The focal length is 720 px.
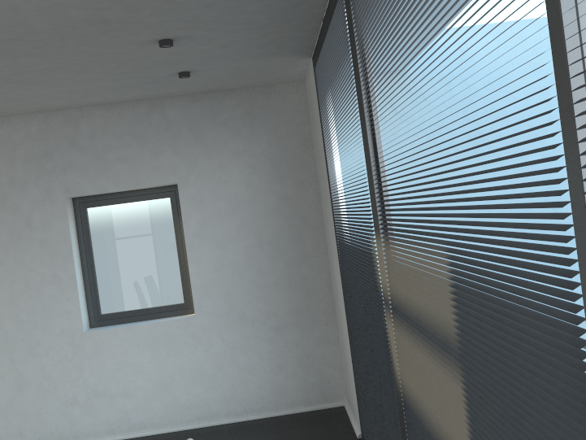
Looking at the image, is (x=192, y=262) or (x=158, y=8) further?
(x=192, y=262)

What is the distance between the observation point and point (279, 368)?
5960 millimetres

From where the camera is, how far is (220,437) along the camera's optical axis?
558cm

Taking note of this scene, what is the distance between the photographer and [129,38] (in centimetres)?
396

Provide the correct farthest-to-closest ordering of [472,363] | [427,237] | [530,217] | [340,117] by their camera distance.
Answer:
[340,117] > [427,237] > [472,363] > [530,217]

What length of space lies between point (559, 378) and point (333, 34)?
272 centimetres

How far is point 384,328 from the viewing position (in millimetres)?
3254

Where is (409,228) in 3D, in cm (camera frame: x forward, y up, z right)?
(252, -3, 41)

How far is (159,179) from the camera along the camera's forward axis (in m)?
5.91

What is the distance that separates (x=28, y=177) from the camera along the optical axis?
587 centimetres

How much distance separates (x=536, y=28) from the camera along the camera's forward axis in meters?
1.20

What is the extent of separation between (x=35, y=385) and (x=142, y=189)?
1790 millimetres

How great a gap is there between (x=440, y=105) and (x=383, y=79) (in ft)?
2.60

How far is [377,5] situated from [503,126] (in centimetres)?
118

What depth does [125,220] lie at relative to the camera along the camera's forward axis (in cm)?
611

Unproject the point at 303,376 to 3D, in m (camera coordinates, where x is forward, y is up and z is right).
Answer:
(5.97, -1.30, 0.09)

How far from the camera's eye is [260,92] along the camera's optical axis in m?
5.93

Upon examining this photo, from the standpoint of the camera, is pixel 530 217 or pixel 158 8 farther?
pixel 158 8

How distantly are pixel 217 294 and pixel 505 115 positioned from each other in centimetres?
472

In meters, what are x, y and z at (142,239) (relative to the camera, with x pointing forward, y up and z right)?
(6.12, -0.16, -1.26)

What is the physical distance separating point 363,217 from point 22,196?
11.3 ft

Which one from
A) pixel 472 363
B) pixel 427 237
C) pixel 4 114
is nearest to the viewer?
pixel 472 363
